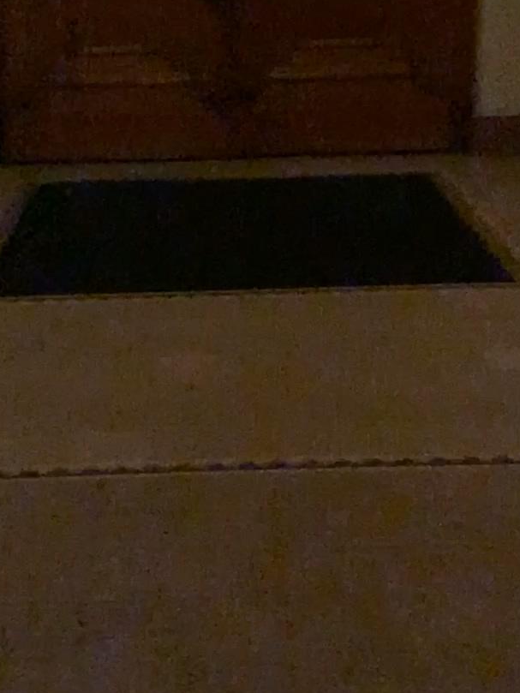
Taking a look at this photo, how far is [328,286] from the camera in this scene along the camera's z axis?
4.94 m

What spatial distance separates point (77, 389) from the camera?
4.02 m

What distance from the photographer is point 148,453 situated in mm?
3573

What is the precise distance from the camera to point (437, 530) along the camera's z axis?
3139 mm

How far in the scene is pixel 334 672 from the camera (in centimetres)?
262

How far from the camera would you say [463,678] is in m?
2.59

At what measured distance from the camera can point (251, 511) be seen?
10.6 feet
